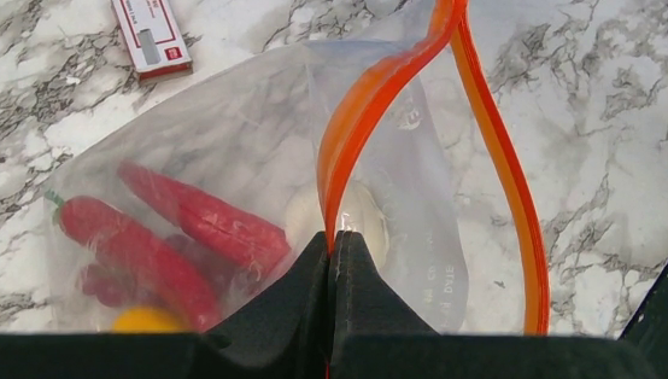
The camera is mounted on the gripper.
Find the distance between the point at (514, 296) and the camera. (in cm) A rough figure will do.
37 cm

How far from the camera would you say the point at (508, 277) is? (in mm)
374 mm

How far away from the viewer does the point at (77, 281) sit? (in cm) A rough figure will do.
31 cm

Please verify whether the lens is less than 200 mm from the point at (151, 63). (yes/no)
No

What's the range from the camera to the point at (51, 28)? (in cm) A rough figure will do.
37 cm

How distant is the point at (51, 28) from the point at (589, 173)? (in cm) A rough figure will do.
42 cm

